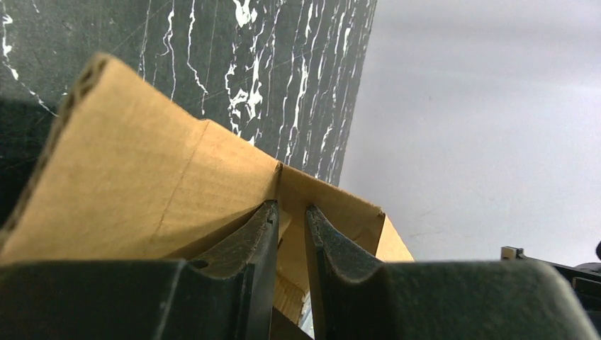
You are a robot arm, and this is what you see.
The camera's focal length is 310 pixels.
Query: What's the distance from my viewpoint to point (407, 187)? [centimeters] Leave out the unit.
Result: 68.0
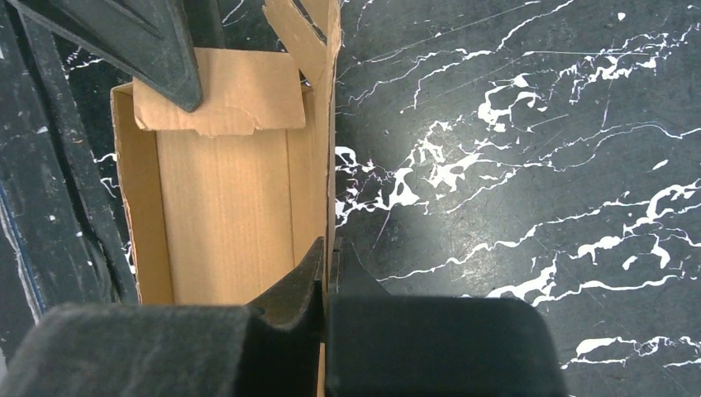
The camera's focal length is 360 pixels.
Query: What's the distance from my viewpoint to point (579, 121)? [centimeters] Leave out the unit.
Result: 24.5
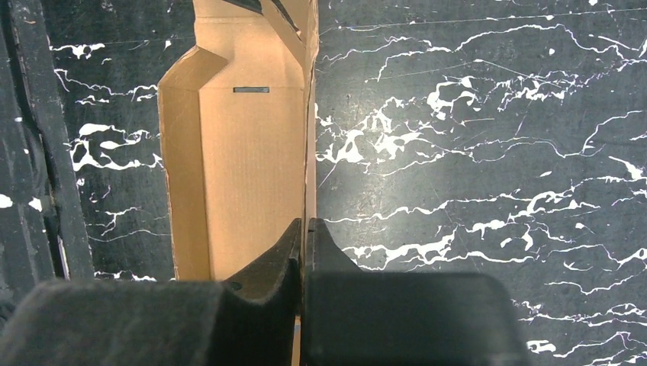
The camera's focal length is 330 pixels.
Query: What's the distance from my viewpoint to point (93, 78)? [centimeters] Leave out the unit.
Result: 27.3
